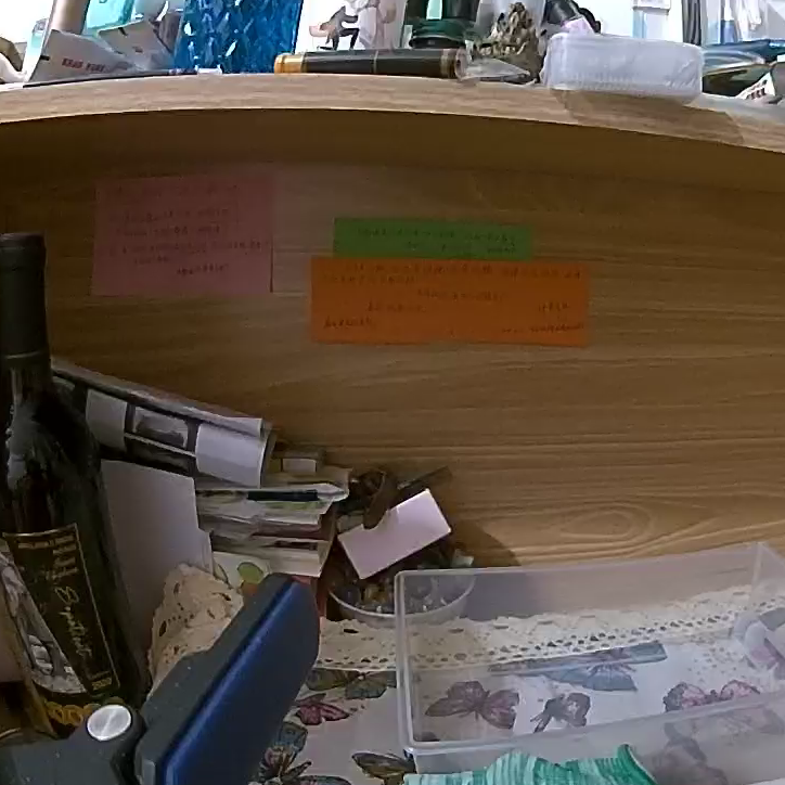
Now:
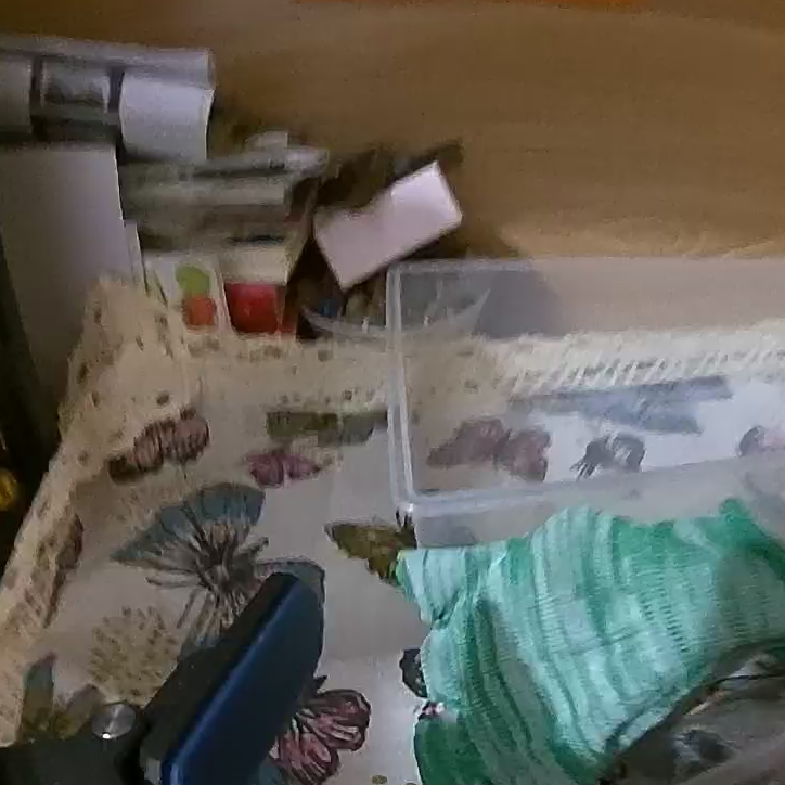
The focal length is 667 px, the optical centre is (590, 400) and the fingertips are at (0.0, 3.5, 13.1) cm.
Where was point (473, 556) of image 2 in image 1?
[451, 779]
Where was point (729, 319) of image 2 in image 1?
[667, 596]
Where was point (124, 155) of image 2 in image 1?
[197, 478]
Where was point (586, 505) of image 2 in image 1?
[523, 751]
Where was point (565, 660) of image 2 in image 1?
out of view
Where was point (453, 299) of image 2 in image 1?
[445, 592]
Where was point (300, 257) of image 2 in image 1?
[328, 556]
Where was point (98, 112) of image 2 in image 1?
[178, 446]
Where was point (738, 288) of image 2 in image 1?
[674, 574]
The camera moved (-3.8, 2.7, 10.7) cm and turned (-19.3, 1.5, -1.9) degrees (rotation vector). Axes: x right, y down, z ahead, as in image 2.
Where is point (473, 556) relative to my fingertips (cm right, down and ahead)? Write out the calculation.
Same point in image 1: (451, 779)
Lens distortion: too large to triangulate
Depth ≈ 17.6 cm
Right of the camera = (x - centre x) × depth / focal length = (473 - 590) × 17.6 / 667 = -3.1 cm
Down from the camera = (y - centre y) × depth / focal length = (556 - 400) × 17.6 / 667 = 4.1 cm
Offset = (right, down, depth) - fingertips = (-3.1, 4.1, 17.6) - (0.0, 3.5, 13.1) = (-3.1, 0.6, 4.5) cm
Between the fingers? no
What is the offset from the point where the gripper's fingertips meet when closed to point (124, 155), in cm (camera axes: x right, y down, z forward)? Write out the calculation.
Same point in image 1: (197, 478)
Lens distortion: too large to triangulate
Depth ≈ 20.2 cm
Right of the camera ≈ -18.4 cm
Down from the camera ≈ -9.7 cm
Offset = (right, down, depth) - fingertips = (-18.4, -9.7, 20.2) - (0.0, 3.5, 13.1) = (-18.4, -13.2, 7.1) cm
Between the fingers? no
